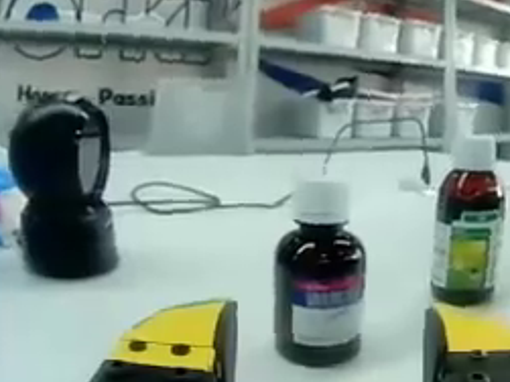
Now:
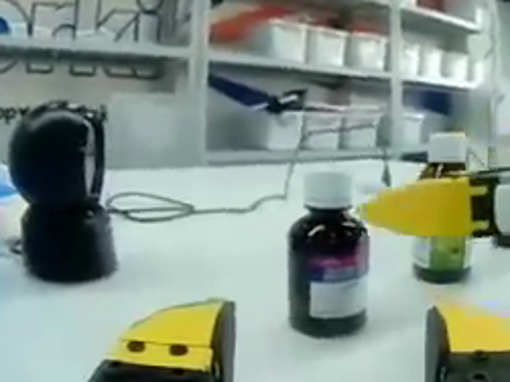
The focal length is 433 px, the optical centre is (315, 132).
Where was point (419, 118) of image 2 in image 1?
[473, 108]
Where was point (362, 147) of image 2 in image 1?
[411, 137]
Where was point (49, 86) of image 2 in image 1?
[98, 71]
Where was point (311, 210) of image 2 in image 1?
[302, 225]
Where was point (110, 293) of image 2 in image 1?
[110, 290]
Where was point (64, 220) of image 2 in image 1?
[65, 215]
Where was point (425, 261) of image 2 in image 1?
[442, 280]
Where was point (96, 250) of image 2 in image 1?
[95, 247]
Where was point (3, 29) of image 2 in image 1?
[51, 15]
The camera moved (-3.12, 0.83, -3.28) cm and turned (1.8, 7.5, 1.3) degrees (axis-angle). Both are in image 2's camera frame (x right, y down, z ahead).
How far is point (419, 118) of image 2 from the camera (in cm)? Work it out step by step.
Same point in image 1: (473, 108)
Lens distortion: too large to triangulate
Estimated depth ≈ 335.6 cm
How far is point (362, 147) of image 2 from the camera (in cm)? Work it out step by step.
Same point in image 1: (411, 137)
Lens distortion: small
Corrected for the turn = (411, 137) rotated by (-1.8, -7.5, -1.3) degrees = (353, 149)
Disparity in x = 353 − 362 = -9 px, too small to triangulate
Estimated depth ≈ 293.1 cm
